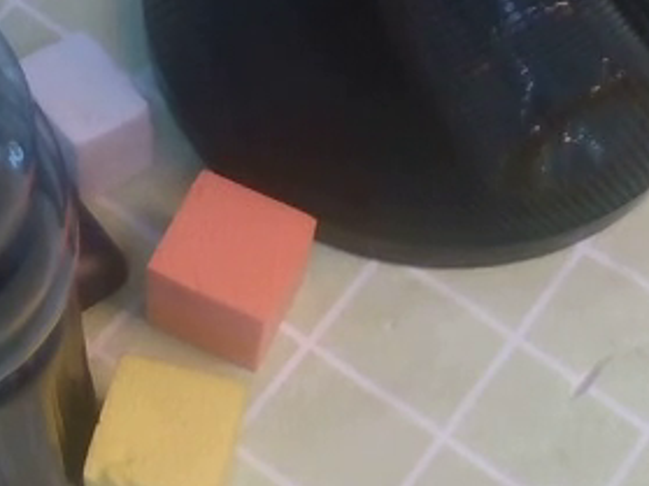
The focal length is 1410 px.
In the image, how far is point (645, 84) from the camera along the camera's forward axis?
0.385 m

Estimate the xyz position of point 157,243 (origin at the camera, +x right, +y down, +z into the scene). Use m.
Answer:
(-0.052, 0.000, 0.439)

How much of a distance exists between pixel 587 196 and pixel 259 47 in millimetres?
108

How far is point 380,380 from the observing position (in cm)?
42.5

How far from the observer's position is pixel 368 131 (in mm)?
404

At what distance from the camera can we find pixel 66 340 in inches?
12.42

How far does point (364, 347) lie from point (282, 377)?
0.089ft

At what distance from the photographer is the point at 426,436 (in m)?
0.417

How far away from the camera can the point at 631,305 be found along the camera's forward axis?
0.445 metres

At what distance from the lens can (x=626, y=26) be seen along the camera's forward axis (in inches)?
14.29

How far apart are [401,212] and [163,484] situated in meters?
0.113

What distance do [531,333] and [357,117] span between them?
3.56 inches

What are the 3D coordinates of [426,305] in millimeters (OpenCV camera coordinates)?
(32, 19, 439)

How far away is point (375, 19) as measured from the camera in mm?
386

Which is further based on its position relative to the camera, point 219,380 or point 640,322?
point 640,322

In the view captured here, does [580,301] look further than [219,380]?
Yes

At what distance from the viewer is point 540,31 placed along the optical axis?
359 mm

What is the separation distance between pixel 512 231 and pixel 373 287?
0.046 meters

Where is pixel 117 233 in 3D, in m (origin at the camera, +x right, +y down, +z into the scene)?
(-0.064, -0.003, 0.438)

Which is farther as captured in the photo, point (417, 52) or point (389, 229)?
point (389, 229)

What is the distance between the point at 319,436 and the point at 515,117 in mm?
109
